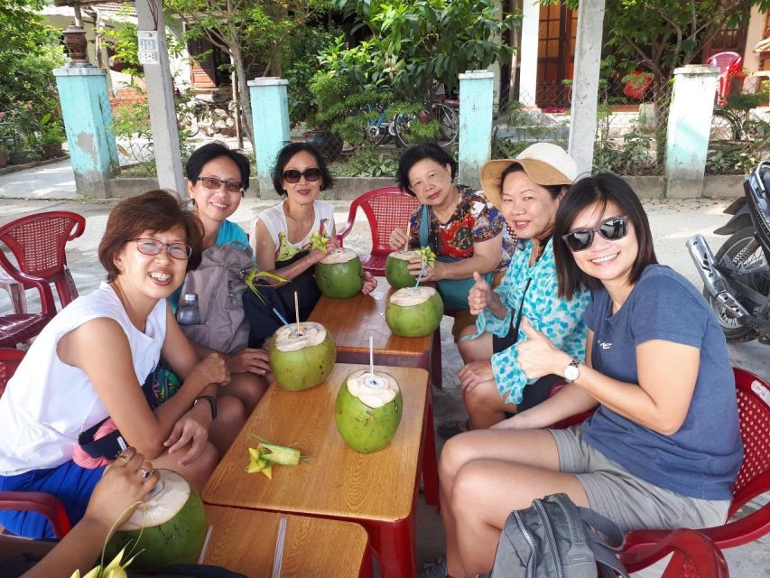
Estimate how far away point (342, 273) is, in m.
2.439
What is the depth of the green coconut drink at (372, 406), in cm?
144.4
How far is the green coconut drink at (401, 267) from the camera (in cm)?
246.3
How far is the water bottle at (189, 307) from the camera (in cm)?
215.4
